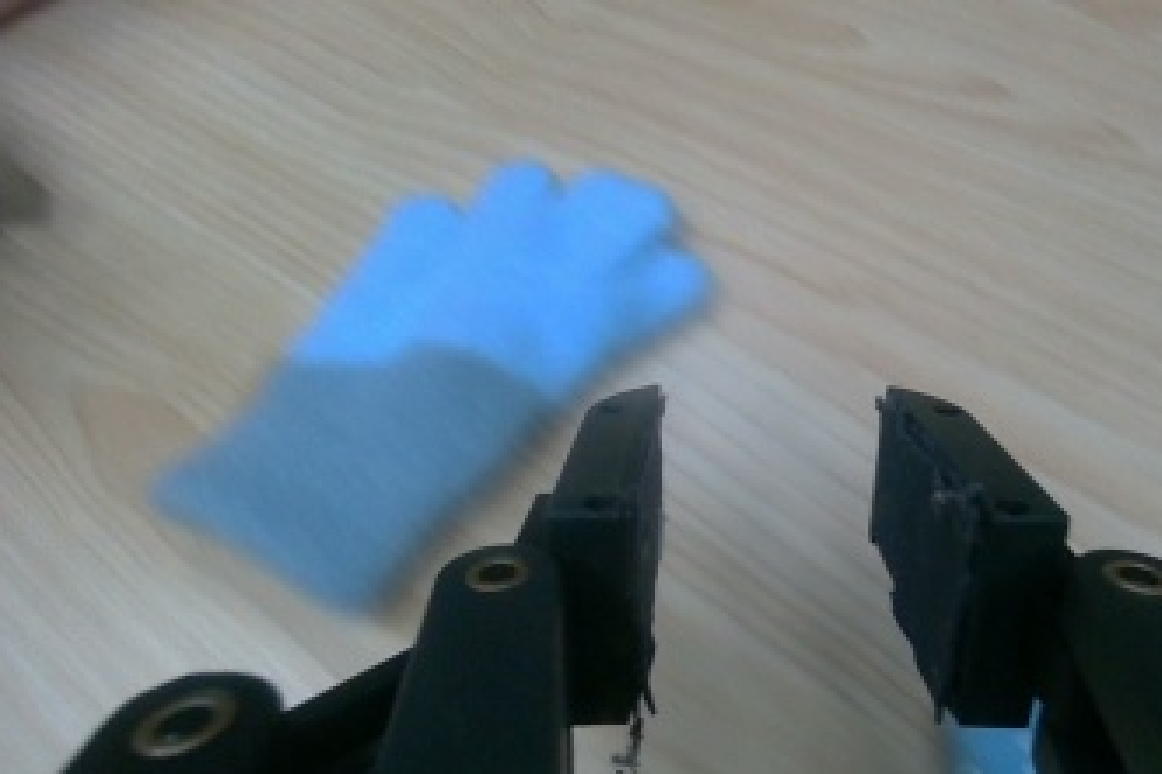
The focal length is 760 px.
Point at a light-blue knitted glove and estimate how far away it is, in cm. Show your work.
Position in the image: (498, 299)
Opposite edges: (237, 544), (630, 180)
Span in the image = √((630 − 237)² + (544 − 180)²) = 536 px
Real span ≈ 13.1 cm
Depth = focal length × real span / span in the image = 760 × 13.1 / 536 = 18.6 cm
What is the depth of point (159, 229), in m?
0.21
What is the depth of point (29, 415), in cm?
18.8
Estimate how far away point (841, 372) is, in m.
0.18
